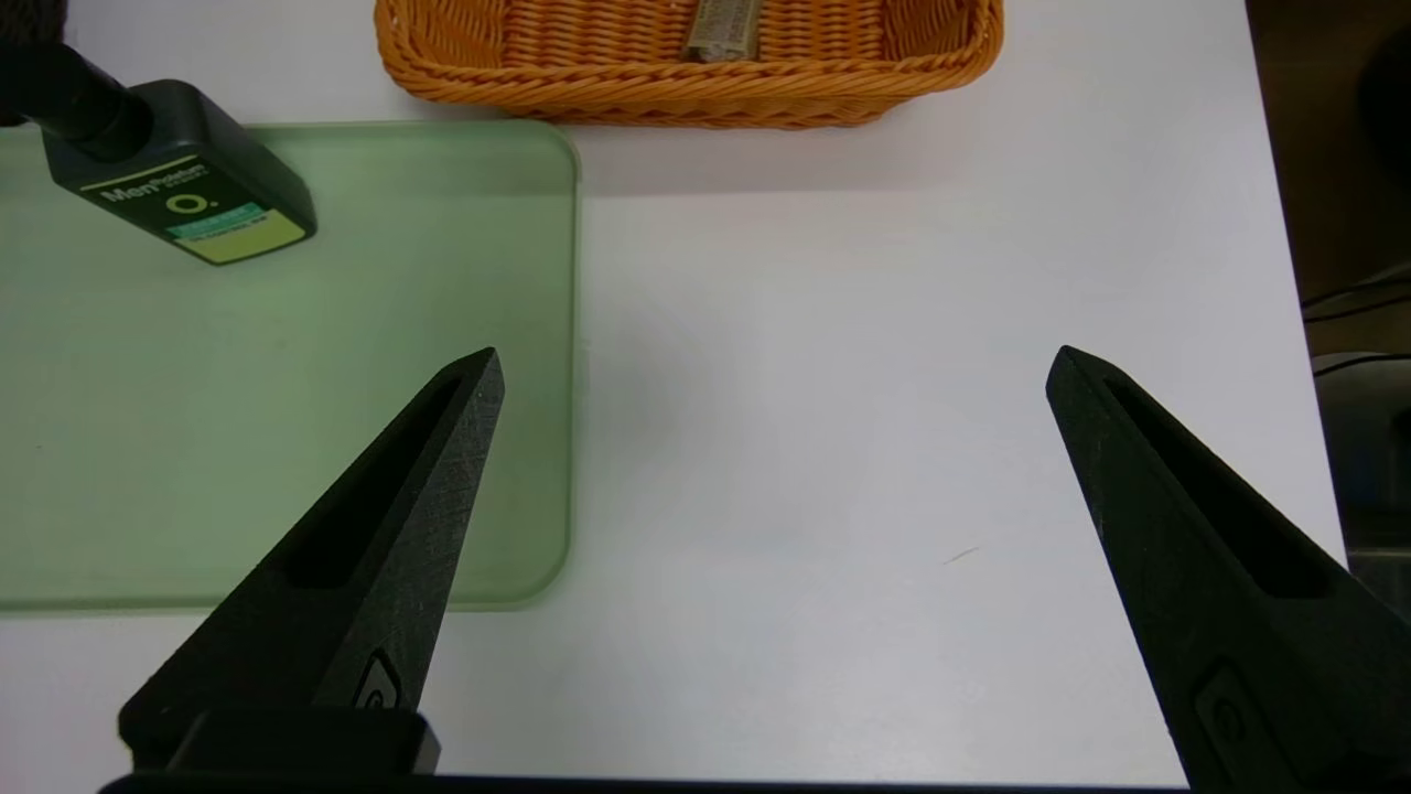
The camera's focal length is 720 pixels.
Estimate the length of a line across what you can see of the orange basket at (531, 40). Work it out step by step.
True span ~ 28.4 cm
Opposite edges: (385, 63), (990, 63)
Span in the image = 990 - 385 = 605 px
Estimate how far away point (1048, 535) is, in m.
0.374
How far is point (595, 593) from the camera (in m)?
0.368
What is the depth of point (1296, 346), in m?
0.396
